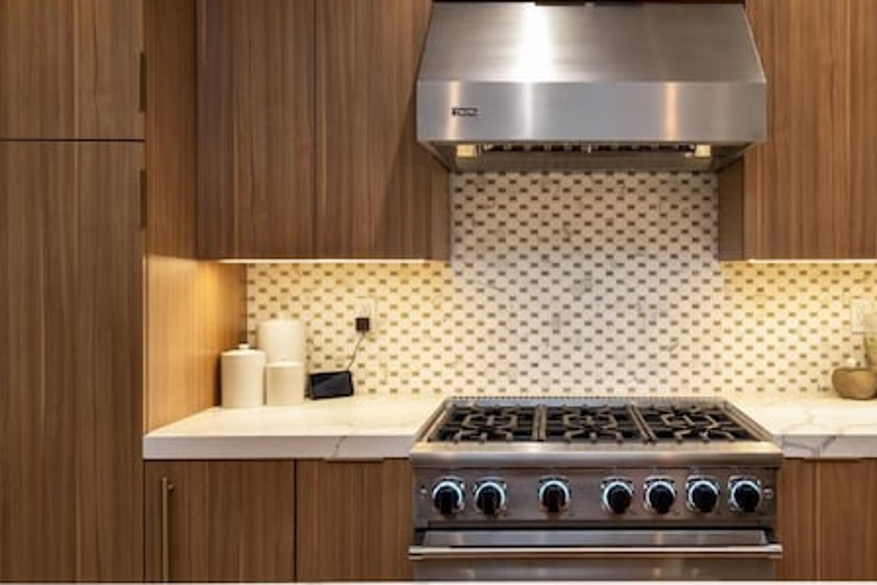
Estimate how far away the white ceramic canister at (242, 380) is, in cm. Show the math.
Edges: (242, 343), (242, 408)
True size: about 19.1 cm
Apparent size = 408 - 343 = 65 px
Focal length: about 880 px
Distance = focal length * true size / apparent size = 880 * 19.1 / 65 = 258.6 cm
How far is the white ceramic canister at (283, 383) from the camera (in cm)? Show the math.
Edges: (285, 361), (285, 406)
True size: about 13.5 cm
Apparent size = 406 - 361 = 45 px
Distance = focal length * true size / apparent size = 880 * 13.5 / 45 = 264.0 cm
